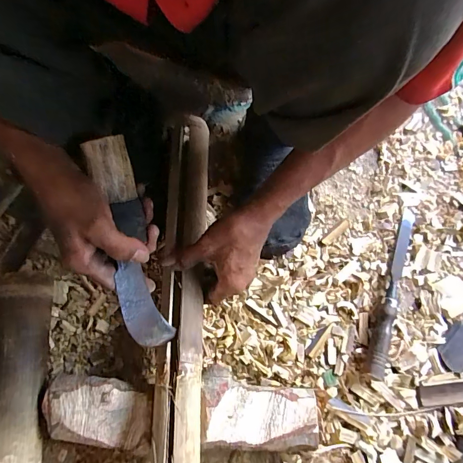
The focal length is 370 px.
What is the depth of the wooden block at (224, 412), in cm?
46.2
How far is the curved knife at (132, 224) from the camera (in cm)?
38.4
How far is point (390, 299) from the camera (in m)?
0.510
